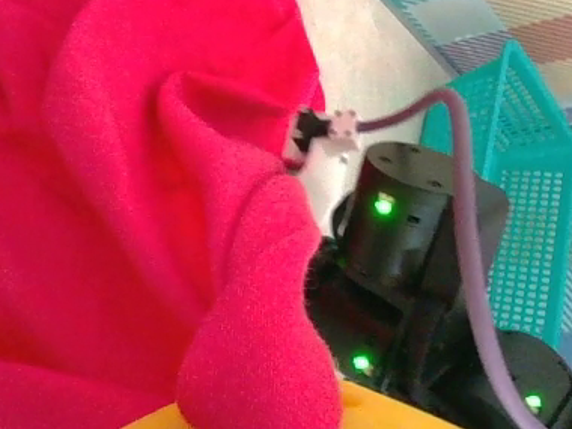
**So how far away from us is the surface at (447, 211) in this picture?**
approx. 26 centimeters

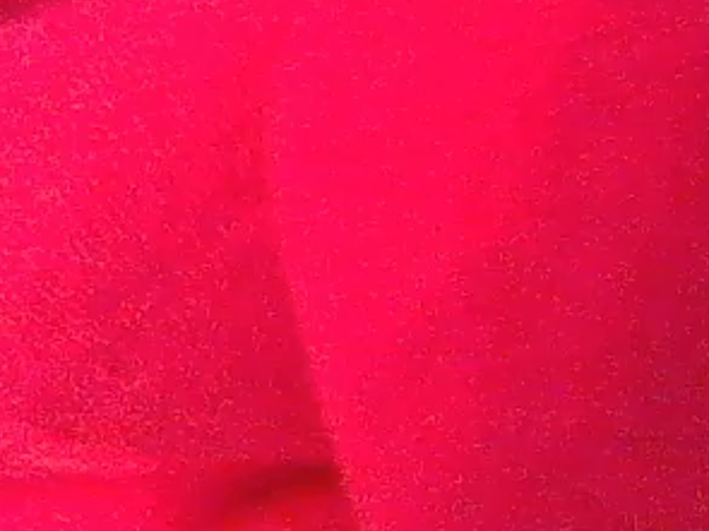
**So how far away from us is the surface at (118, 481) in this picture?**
approx. 9 centimeters

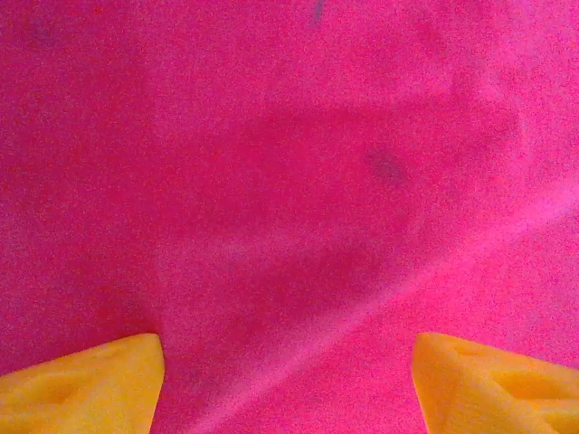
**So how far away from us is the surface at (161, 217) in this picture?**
approx. 9 centimeters

